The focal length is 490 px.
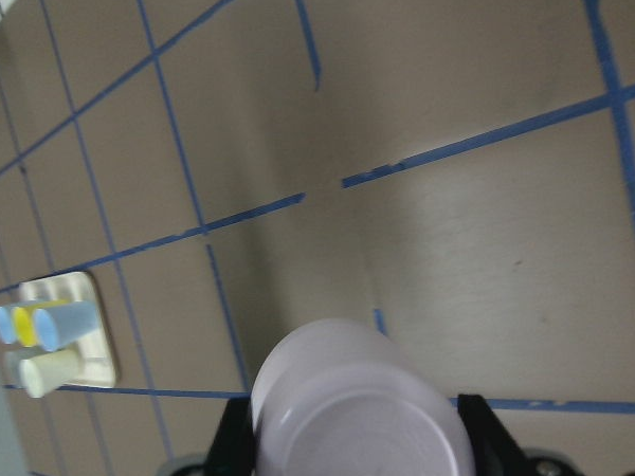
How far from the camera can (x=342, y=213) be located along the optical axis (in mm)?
519

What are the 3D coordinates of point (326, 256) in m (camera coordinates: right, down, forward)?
(0.010, 0.021, 0.545)

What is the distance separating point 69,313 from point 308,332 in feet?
2.620

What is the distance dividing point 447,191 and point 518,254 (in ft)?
0.269

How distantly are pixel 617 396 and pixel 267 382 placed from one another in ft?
1.160

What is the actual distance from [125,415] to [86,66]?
0.611 metres

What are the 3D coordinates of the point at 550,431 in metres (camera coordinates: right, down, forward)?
(0.207, 0.172, 0.432)

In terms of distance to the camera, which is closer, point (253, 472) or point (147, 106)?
point (253, 472)

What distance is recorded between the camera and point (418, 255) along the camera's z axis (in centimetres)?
47.5

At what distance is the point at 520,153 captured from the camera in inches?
15.72

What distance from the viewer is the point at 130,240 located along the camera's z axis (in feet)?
2.555

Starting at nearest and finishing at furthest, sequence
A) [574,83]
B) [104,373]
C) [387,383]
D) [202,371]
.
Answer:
[387,383] < [574,83] < [202,371] < [104,373]

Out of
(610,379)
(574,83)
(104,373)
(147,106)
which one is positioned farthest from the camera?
(104,373)

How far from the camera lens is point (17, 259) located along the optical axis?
106.4 cm

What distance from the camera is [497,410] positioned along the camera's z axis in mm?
458

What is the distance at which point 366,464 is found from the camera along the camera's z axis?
0.138 metres

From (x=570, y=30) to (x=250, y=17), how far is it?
330 mm

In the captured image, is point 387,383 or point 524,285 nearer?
point 387,383

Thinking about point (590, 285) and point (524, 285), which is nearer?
point (590, 285)

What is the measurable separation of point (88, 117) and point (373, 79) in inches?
20.59

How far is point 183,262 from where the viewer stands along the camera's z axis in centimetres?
70.7

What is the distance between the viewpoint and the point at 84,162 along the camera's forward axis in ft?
2.668

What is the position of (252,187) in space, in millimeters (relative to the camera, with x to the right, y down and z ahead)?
(-79, -61, 592)
